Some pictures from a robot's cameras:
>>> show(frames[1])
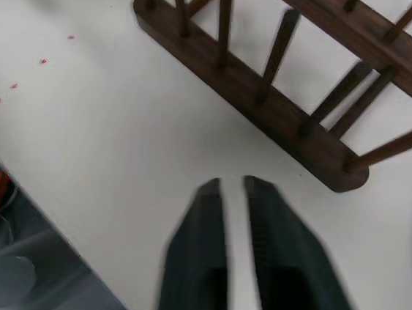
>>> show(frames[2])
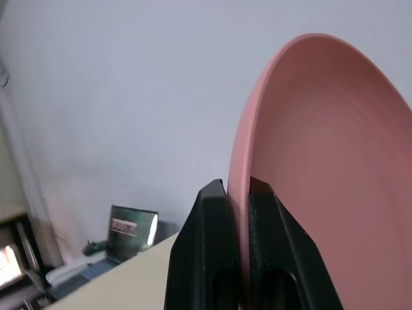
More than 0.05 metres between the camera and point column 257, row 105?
Yes.
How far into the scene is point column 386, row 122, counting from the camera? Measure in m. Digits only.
0.182
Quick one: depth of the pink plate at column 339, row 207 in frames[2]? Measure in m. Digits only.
0.151
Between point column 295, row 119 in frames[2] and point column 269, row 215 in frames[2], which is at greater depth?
point column 295, row 119 in frames[2]
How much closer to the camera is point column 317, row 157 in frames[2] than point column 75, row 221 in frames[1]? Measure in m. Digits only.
0.048
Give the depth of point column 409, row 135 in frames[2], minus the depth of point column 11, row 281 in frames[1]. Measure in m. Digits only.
-0.131
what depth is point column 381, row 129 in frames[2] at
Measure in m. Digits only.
0.182
